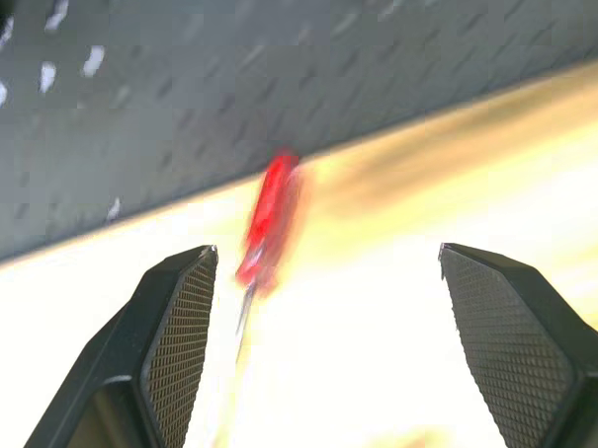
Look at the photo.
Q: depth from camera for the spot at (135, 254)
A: Approx. 25.2 cm.
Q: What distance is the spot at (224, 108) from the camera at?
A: Approx. 21.1 cm.
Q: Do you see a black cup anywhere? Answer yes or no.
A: No.
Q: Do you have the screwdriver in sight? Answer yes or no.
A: Yes.
